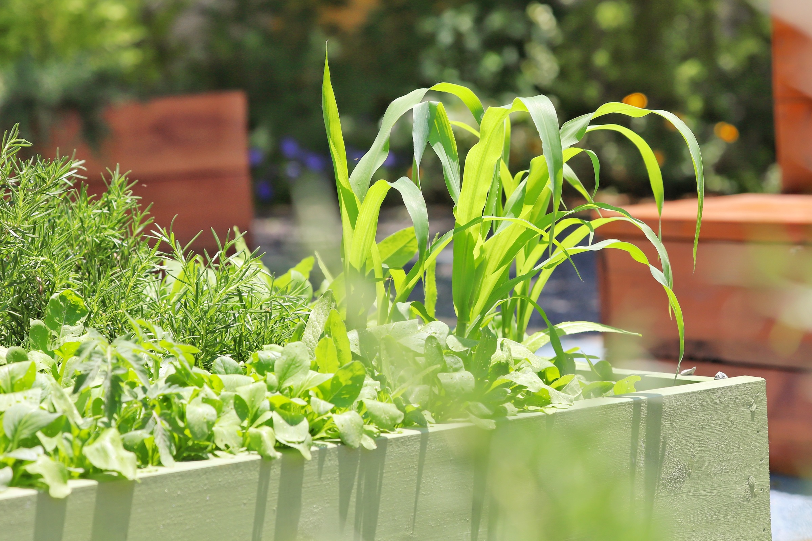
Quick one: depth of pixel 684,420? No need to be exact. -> 1.6 meters
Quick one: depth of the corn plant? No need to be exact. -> 1.8 meters
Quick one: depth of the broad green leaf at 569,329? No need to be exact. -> 1.7 meters
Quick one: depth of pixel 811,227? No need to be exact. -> 2.3 meters
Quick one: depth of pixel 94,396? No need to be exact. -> 1.4 meters
